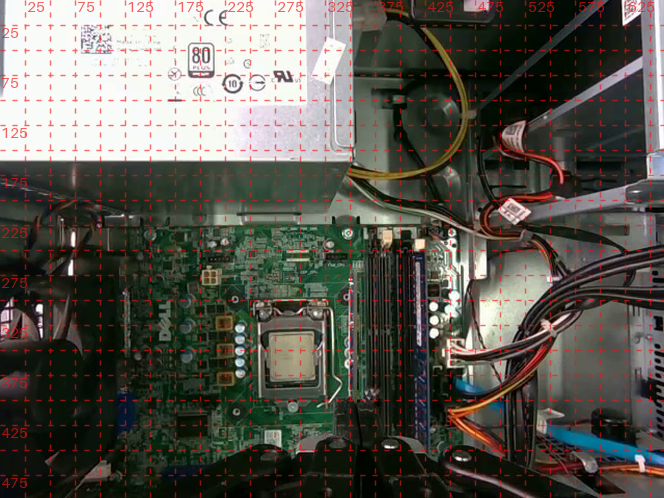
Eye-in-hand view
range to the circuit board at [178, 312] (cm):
27
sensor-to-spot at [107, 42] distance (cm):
13
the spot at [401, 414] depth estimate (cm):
28
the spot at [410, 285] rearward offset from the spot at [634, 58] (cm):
12
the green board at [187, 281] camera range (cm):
27
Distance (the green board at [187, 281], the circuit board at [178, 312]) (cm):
2
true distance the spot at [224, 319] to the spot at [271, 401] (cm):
6
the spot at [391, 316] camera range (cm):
28
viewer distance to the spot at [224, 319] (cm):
27
